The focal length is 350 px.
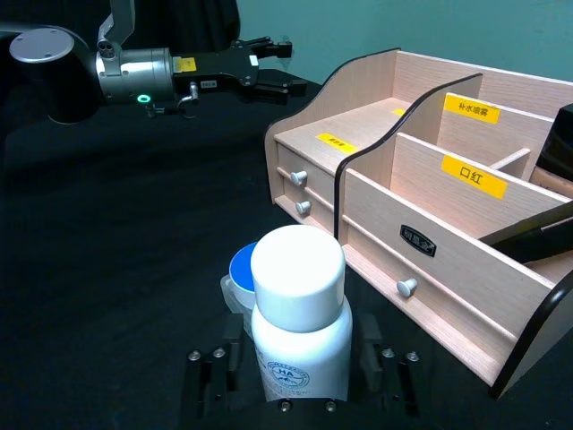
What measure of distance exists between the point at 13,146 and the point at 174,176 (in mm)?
340

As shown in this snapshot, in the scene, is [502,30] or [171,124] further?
[171,124]

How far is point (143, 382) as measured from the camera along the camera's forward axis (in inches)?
9.79

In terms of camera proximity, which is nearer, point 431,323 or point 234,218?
point 431,323

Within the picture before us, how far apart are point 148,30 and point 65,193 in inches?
25.39

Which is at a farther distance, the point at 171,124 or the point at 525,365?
the point at 171,124

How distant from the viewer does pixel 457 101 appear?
0.994ft

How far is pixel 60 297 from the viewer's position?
31.8 cm

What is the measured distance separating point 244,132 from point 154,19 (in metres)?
0.575

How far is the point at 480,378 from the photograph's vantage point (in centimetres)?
23.2

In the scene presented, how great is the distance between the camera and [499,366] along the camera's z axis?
224mm

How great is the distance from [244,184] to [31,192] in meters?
0.294

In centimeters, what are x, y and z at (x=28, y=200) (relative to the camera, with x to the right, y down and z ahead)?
(-33.5, -2.0, 45.7)

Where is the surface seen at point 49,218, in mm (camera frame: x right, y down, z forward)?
(-283, 4, 422)

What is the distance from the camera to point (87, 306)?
30.8 cm

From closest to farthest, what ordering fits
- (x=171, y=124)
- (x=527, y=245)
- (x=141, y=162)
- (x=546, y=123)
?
(x=527, y=245) < (x=546, y=123) < (x=141, y=162) < (x=171, y=124)

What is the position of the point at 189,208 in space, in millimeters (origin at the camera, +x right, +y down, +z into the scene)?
(-112, -8, 416)

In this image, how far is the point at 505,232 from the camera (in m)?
0.218

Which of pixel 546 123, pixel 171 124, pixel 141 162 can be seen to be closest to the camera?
pixel 546 123

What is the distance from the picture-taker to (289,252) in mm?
129

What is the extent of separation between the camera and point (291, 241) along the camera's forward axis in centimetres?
13.3

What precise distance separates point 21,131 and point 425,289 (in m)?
0.745

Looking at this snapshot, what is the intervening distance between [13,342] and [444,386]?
1.082 feet
